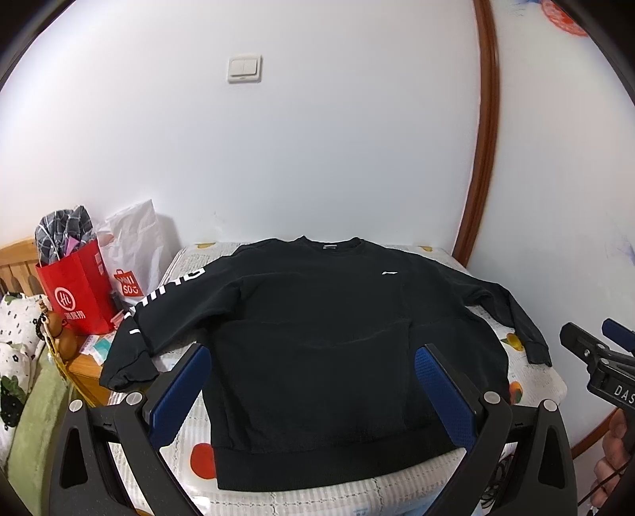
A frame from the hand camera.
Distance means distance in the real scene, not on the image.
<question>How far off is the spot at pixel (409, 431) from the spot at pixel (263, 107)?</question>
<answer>I get 30.1 in.</answer>
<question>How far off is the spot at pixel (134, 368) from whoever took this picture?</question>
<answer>About 11.3 in from the camera.</answer>
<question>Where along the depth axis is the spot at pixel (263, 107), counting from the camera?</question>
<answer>Around 20.9 in.</answer>
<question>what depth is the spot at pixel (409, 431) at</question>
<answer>10.5 in.</answer>
